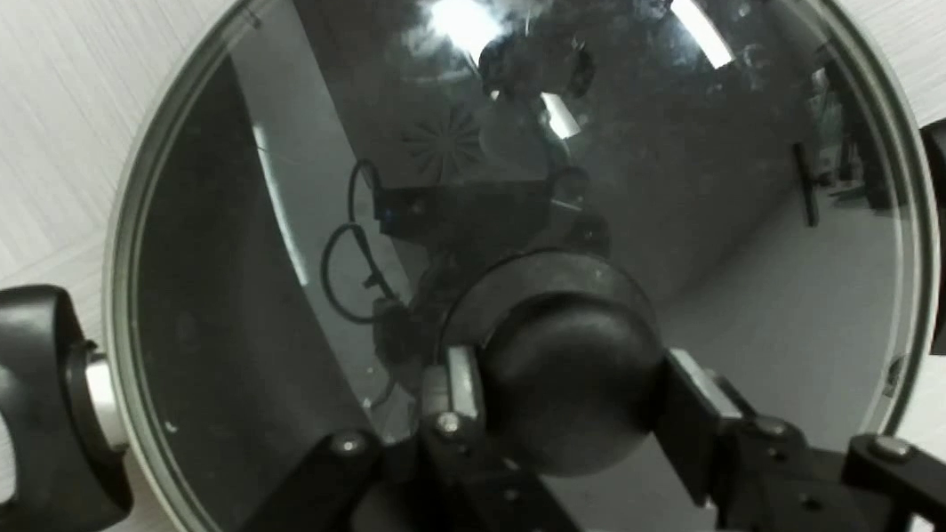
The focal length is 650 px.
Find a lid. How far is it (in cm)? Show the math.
Location: (401, 138)
Opposite edges: (109, 295), (922, 159)
Size in pixels = √((922 - 109)² + (295 - 159)²) = 824 px
Actual size ≈ 25.7 cm
Depth = focal length · actual size / size in pixels = 650 · 25.7 / 824 = 20.3 cm
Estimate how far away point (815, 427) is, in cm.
21.9
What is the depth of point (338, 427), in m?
0.21
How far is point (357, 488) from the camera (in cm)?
10.7
